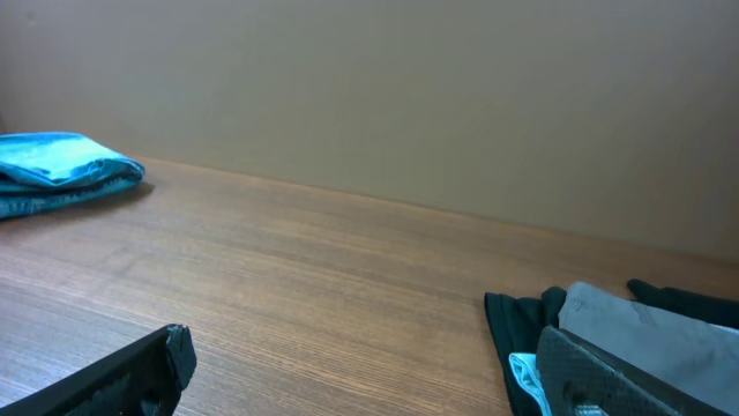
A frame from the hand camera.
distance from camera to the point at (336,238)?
516 millimeters from the camera.
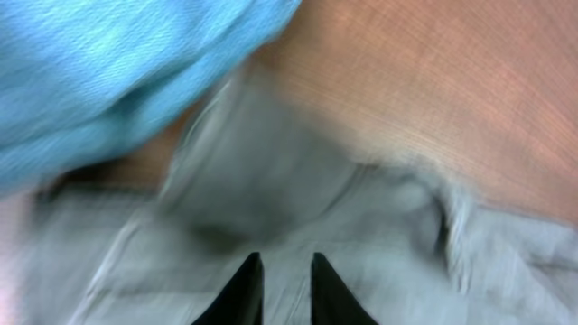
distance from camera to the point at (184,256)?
129 millimeters from the camera.
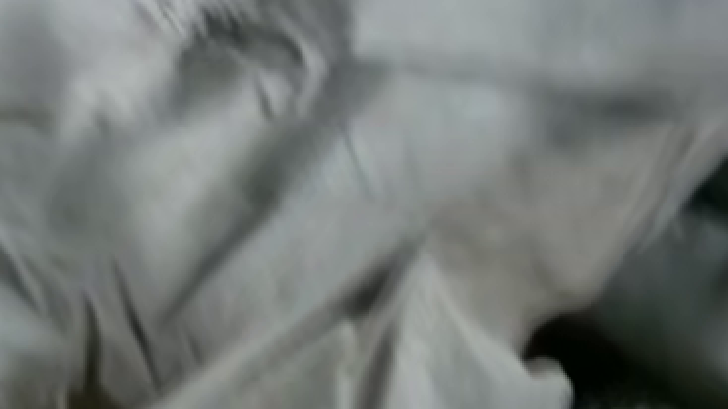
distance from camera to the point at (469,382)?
150 millimeters from the camera.
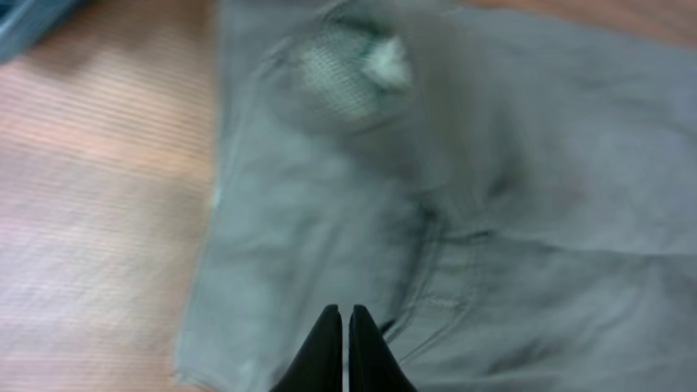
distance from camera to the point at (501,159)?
194 millimeters from the camera.
